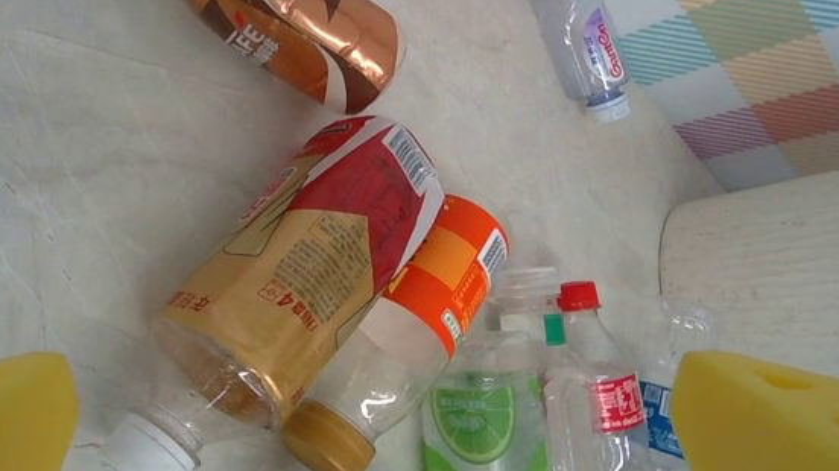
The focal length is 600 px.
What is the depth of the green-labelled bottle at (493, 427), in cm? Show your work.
Real size ≈ 6.6 cm
Endpoints: (422, 433), (545, 424)
Size in the image = √((545 - 422)² + (433 - 424)²) = 123 px
Depth = focal length · real size / size in the image = 600 · 6.6 / 123 = 32.2 cm
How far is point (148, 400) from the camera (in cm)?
24.1
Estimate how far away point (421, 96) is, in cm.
40.1
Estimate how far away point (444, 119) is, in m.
0.413
